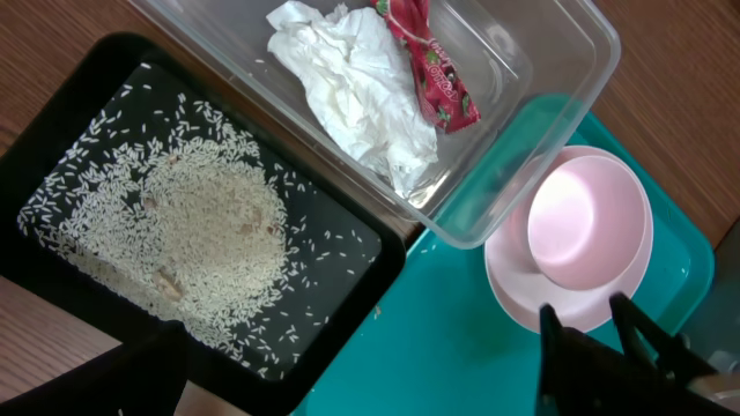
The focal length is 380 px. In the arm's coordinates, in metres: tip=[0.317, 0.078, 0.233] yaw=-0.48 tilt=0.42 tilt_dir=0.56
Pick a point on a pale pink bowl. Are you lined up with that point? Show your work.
Pale pink bowl: at (586, 212)
Spot straight below the gripper: (309, 221)
Error right in the picture: about 0.276 m
Error up in the picture: about 0.006 m
Picture right, in the arm's axes = (cos(yaw), sin(yaw)) = (cos(-0.48), sin(-0.48)) = (0.887, -0.462)
Picture up, in the arm's axes = (-sin(yaw), cos(yaw)) = (0.462, 0.887)
Move = error right * picture right + error up * picture up = 0.276 * (0.887, -0.462) + 0.006 * (0.462, 0.887) = (0.248, -0.122) m
New position = tip + move = (0.317, 0.078) + (0.248, -0.122) = (0.565, -0.044) m
Length of the move = sqrt(0.248^2 + (-0.122)^2) = 0.276 m
Lined up (within 0.02 m)? 0.276 >= 0.02, so no
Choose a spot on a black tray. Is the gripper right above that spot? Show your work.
Black tray: at (31, 266)
Spot straight below the gripper: (309, 221)
Error right in the picture: about -0.211 m
Error up in the picture: about -0.032 m
Picture right, in the arm's axes = (cos(yaw), sin(yaw)) = (cos(-0.48), sin(-0.48)) = (0.887, -0.462)
Picture up, in the arm's axes = (-sin(yaw), cos(yaw)) = (0.462, 0.887)
Move = error right * picture right + error up * picture up = -0.211 * (0.887, -0.462) + (-0.032) * (0.462, 0.887) = (-0.202, 0.069) m
New position = tip + move = (0.317, 0.078) + (-0.202, 0.069) = (0.115, 0.147) m
Length of the move = sqrt((-0.202)^2 + 0.069^2) = 0.213 m
Lined up (within 0.02 m)? 0.213 >= 0.02, so no
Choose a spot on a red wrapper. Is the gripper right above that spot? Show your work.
Red wrapper: at (451, 113)
Spot straight below the gripper: (309, 221)
Error right in the picture: about 0.105 m
Error up in the picture: about 0.089 m
Picture right, in the arm's axes = (cos(yaw), sin(yaw)) = (cos(-0.48), sin(-0.48)) = (0.887, -0.462)
Picture up, in the arm's axes = (-sin(yaw), cos(yaw)) = (0.462, 0.887)
Move = error right * picture right + error up * picture up = 0.105 * (0.887, -0.462) + 0.089 * (0.462, 0.887) = (0.134, 0.030) m
New position = tip + move = (0.317, 0.078) + (0.134, 0.030) = (0.451, 0.108) m
Length of the move = sqrt(0.134^2 + 0.030^2) = 0.137 m
Lined up (within 0.02 m)? 0.137 >= 0.02, so no
